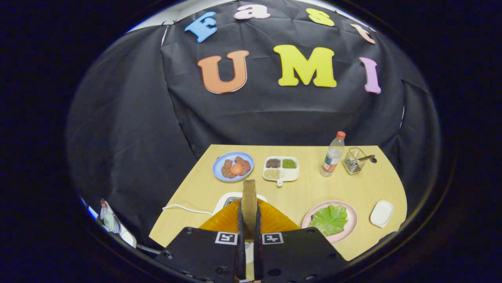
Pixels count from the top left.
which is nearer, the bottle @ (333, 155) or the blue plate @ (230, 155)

The bottle

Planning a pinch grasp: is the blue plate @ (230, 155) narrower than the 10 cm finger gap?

No

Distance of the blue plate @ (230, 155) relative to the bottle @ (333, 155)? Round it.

49 cm

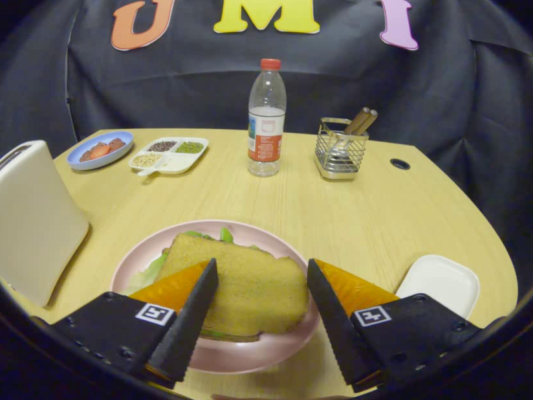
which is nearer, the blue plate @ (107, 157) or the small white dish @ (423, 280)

The small white dish

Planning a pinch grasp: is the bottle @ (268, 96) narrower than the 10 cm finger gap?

Yes

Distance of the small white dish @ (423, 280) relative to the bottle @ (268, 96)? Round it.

38 cm

